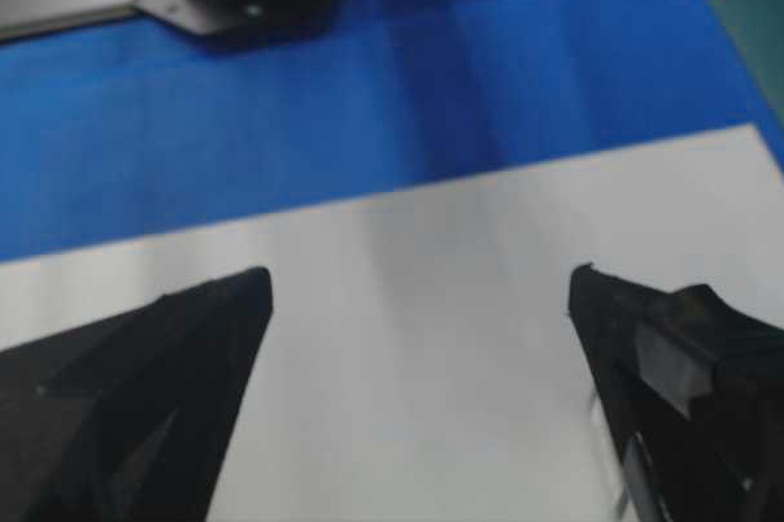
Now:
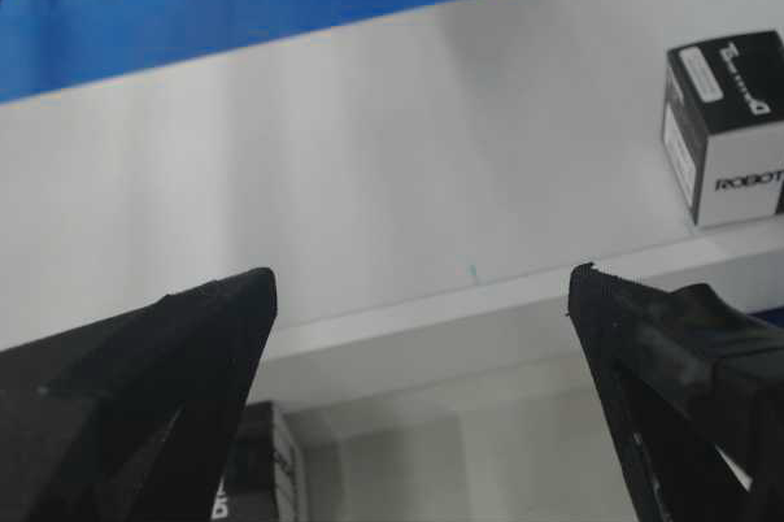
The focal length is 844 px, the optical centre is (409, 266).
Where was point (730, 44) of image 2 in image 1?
hidden
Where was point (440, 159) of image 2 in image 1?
[367, 409]
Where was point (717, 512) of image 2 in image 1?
on the gripper
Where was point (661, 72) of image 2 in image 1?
hidden
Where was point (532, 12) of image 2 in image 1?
[467, 217]
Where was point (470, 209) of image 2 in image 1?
[396, 481]
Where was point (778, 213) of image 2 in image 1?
out of view
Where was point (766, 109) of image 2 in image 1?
hidden
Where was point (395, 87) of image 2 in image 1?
[322, 305]
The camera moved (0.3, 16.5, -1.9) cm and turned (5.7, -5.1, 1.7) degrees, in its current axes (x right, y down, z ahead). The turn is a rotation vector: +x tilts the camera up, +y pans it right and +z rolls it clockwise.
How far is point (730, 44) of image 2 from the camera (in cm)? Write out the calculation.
Same point in image 1: hidden, so can't triangulate
Estimated depth ≈ 35.8 cm
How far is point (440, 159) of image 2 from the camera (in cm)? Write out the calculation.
Same point in image 1: (367, 409)
Lens distortion: small
Corrected for the turn = (367, 409) rotated by (-5.7, 5.1, -1.7) degrees = (448, 497)
Shift in y = 497 - 159 = 338 px
Pixels from centre = 497 - 266 = 231 px
Depth = (focal length * move down - pixels from centre * move ahead) / shift = (844 * 16.5 - 231 * (-1.9)) / 338 = (13926 - (-438.9)) / 338 = 14364.9 / 338 = 42.5 cm
